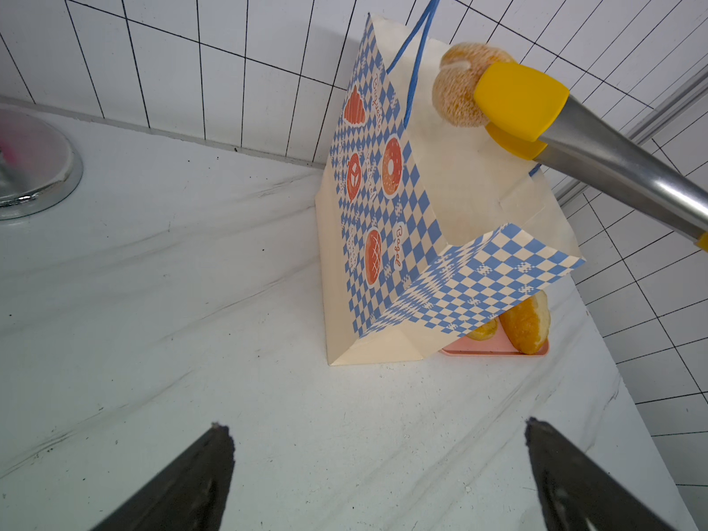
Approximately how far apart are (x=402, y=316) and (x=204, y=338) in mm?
245

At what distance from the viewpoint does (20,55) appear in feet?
1.33

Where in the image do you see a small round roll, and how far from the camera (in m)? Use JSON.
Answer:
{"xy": [456, 84], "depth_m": 0.218}

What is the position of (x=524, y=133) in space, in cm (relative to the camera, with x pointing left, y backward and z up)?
(-11.8, -19.8, 8.5)

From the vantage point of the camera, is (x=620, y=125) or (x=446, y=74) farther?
(x=620, y=125)

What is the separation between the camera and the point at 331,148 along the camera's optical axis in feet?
1.44

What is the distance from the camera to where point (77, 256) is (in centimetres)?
35.8

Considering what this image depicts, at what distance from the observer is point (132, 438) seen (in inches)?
11.84

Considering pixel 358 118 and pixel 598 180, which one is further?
pixel 358 118

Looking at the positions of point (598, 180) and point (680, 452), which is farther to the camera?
point (680, 452)

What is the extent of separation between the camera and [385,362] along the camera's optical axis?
1.375 feet

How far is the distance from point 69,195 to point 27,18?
198mm

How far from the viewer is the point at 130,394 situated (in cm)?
31.5

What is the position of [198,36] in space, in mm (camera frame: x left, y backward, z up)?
(205, -409, 285)

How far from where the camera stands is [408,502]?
1.174 feet

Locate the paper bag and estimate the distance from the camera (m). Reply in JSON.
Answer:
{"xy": [392, 229], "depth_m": 0.240}

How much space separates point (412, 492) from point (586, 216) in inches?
28.80

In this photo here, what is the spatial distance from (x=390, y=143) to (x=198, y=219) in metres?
0.31

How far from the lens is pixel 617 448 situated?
1.693 feet
